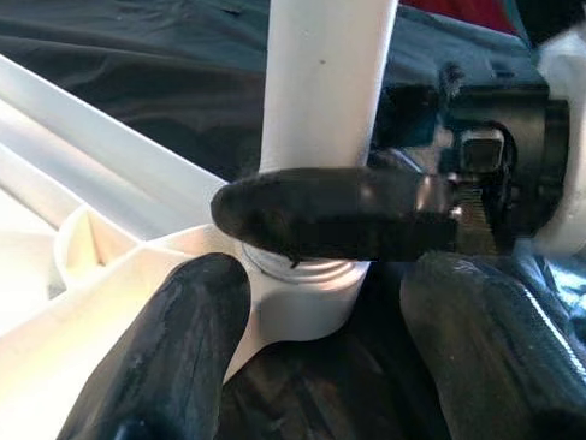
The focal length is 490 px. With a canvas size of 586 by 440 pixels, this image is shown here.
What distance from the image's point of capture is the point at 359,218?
140 mm

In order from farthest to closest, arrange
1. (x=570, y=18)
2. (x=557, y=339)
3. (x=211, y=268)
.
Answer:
(x=570, y=18), (x=211, y=268), (x=557, y=339)

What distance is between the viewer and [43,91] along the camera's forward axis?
0.829 feet

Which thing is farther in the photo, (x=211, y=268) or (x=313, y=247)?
(x=313, y=247)

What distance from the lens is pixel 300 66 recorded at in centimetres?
13.6

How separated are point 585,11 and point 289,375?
141 mm

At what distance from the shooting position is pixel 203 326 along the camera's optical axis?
0.237 feet

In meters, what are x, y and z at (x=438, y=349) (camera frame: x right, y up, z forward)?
(0.025, -0.022, 0.084)

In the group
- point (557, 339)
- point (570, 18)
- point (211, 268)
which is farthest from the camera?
point (570, 18)

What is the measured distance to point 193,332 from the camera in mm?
69

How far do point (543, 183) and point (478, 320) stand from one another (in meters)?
0.092

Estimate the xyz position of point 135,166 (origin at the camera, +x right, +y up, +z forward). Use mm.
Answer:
(-70, 24, 219)

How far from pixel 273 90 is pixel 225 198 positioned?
0.117 feet

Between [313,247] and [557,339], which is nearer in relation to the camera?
[557,339]

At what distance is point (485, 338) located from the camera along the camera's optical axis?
68 mm

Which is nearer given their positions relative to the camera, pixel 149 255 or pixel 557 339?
pixel 557 339

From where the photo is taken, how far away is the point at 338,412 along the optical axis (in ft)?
0.519

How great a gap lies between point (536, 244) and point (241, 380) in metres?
0.107

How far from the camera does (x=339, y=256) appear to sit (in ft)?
0.483

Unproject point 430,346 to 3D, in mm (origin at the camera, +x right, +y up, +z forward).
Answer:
(25, -23, 89)

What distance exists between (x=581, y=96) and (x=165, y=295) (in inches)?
4.93

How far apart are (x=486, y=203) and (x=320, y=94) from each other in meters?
0.062

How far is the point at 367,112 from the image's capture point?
148mm
